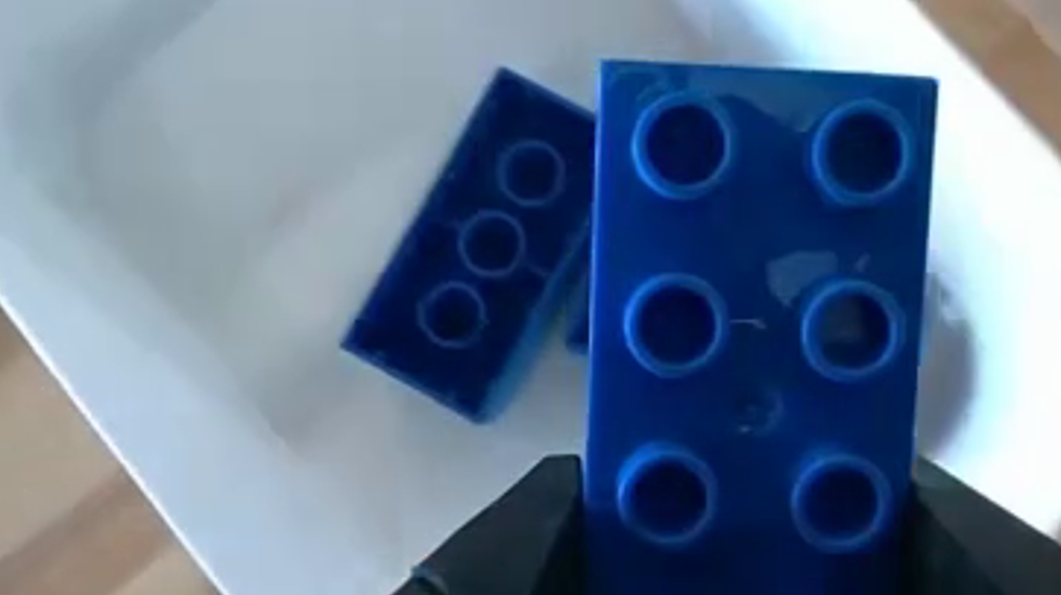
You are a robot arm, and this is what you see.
[request] What's the overall length of the blue block at column 482, row 271? Roughly is fine.
[reply] 63 millimetres
[request] For my lab report, what is the width of the blue block at column 482, row 271? Roughly is fine.
[reply] 33 millimetres
